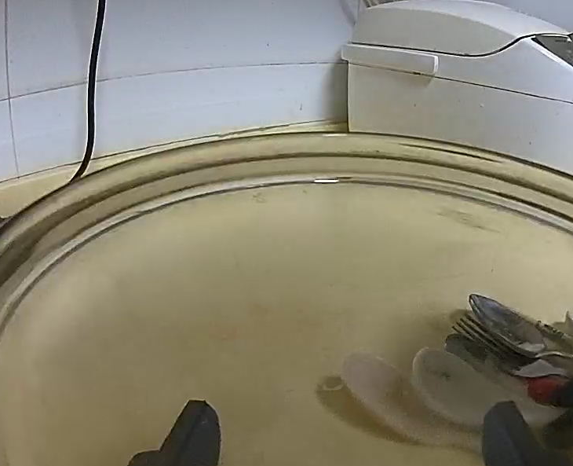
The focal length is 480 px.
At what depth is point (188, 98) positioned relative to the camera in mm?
513

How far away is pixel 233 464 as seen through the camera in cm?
19.1

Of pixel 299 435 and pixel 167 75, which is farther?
pixel 167 75

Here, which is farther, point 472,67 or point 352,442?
point 472,67

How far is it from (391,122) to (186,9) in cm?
25.7

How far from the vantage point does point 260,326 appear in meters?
0.28

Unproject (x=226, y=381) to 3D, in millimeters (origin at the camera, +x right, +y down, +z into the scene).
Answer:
(-32, 76, 239)

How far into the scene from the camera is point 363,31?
517 millimetres

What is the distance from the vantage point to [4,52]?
0.37 metres

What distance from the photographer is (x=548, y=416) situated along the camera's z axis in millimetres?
196

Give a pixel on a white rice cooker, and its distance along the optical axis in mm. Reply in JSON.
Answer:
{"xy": [476, 78], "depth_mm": 405}

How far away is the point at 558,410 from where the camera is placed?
0.19 meters

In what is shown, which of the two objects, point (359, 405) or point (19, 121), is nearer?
point (359, 405)

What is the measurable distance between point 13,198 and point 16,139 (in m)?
0.06

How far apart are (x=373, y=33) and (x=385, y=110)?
9.0 centimetres

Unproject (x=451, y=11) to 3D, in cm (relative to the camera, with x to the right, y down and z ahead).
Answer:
(15.4, -22.1, 41.6)

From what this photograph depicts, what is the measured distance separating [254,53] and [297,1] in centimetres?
8.7

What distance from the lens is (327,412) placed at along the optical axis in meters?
0.22
